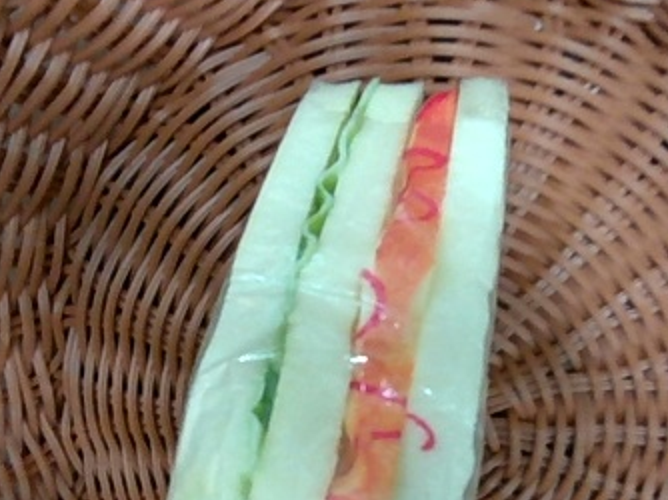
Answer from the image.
- Point to a sandwich. Write 'missing' for anything that's not in the picture.
- (349, 487)
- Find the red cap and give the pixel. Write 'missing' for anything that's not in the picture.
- missing
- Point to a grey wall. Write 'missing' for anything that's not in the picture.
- missing
